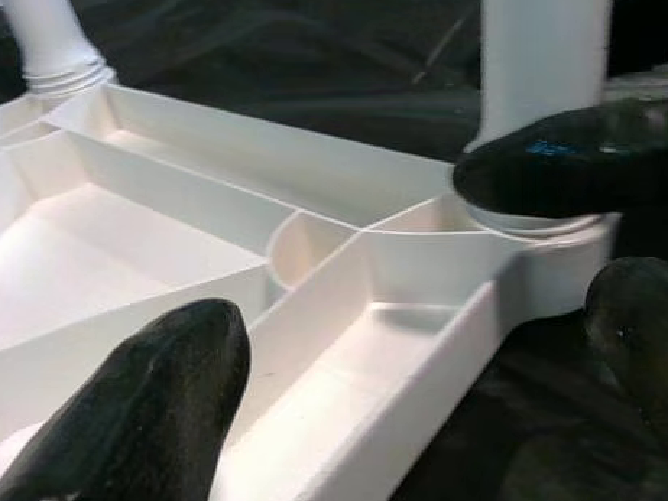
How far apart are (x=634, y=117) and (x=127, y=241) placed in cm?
20.4

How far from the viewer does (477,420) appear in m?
0.167

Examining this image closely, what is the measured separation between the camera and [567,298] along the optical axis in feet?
0.576

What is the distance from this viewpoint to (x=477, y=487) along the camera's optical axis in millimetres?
151

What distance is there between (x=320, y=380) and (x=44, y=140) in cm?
21.0

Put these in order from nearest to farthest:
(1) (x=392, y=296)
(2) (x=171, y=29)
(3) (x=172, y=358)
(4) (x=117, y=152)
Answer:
(3) (x=172, y=358)
(1) (x=392, y=296)
(4) (x=117, y=152)
(2) (x=171, y=29)

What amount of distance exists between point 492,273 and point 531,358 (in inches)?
1.28

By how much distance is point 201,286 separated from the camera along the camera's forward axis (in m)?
0.183

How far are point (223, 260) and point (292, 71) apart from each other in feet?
0.609

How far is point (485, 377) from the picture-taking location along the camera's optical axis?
0.178m

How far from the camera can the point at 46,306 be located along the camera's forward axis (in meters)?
0.232

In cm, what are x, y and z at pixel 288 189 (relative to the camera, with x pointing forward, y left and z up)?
(26.8, 2.0, 2.8)

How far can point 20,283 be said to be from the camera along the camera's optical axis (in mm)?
248

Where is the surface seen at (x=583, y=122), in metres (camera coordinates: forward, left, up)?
(0.139, -0.061, 0.032)

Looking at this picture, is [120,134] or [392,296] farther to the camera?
[120,134]

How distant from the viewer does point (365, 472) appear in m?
0.132

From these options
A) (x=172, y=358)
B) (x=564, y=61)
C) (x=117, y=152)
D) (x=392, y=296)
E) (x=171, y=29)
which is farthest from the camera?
(x=171, y=29)

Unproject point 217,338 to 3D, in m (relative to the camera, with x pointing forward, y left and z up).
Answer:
(0.091, 0.018, -0.013)

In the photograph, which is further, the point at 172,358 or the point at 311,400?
the point at 311,400

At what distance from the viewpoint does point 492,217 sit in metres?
0.171

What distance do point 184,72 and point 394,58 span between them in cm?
14.5

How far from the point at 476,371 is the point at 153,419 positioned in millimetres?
119

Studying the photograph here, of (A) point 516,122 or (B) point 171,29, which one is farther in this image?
(B) point 171,29
